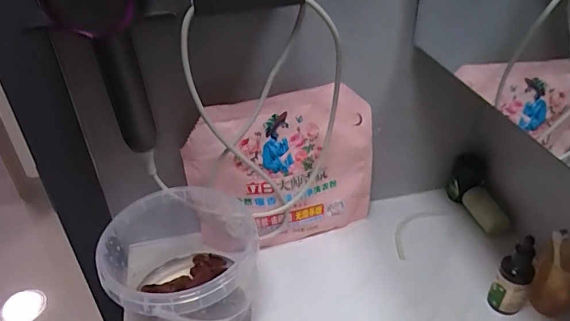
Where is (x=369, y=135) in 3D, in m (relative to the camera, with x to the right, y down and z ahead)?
(0.115, -0.034, 0.621)

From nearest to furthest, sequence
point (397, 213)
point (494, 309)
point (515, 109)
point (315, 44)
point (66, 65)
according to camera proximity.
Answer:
point (66, 65)
point (315, 44)
point (494, 309)
point (515, 109)
point (397, 213)

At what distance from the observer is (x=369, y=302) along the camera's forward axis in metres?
0.57

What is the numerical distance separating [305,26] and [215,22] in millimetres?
93

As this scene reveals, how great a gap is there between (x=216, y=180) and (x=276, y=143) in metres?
0.09

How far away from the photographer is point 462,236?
2.150 feet

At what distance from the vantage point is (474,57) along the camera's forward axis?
1.979ft

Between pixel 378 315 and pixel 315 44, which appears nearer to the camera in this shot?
pixel 315 44

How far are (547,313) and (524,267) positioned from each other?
77 millimetres

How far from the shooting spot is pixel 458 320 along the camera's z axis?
54.0cm

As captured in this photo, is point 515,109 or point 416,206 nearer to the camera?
point 515,109

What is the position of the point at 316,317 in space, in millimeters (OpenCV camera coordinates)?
(38, 191, 554)

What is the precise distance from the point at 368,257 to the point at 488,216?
0.18 meters

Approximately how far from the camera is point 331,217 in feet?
2.13

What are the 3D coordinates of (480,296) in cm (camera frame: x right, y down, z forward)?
(24.3, 16.9, 56.6)

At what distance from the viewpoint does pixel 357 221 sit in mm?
681

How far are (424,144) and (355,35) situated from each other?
0.23 m

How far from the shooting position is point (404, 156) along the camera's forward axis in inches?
27.04

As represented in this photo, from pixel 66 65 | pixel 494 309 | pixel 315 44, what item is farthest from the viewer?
pixel 494 309

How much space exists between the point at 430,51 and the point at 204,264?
394mm

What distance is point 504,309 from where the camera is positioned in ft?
1.79

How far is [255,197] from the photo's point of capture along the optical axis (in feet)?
1.95

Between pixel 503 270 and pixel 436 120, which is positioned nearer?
pixel 503 270
